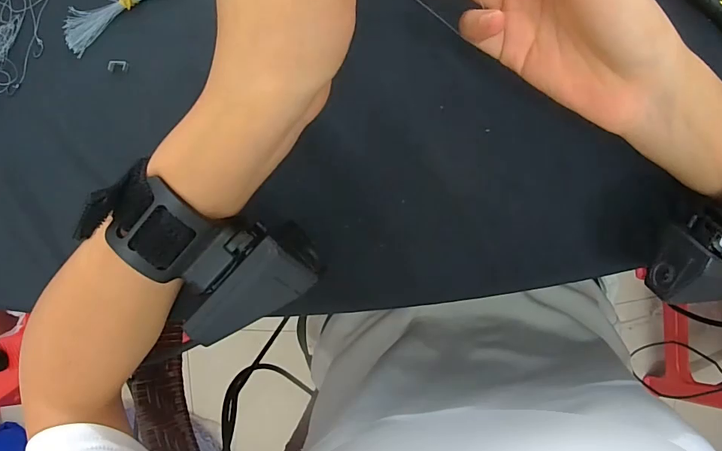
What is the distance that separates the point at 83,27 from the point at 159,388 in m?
0.26

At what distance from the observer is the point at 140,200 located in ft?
0.52

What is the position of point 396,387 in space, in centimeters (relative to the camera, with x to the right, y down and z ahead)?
(2.3, 10.6, 28.5)

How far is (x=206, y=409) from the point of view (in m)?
0.98

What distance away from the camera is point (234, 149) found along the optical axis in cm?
15.3

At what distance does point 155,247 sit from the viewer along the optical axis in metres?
0.16

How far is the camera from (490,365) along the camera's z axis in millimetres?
306

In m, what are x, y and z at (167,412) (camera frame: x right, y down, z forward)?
(-0.136, 0.140, 0.293)

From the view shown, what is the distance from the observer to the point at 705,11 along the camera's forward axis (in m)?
0.21

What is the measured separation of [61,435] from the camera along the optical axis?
0.596 feet

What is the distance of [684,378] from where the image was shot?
74.8 cm

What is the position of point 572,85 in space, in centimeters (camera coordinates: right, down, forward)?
(8.8, -5.5, 16.8)

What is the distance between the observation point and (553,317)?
36.5cm
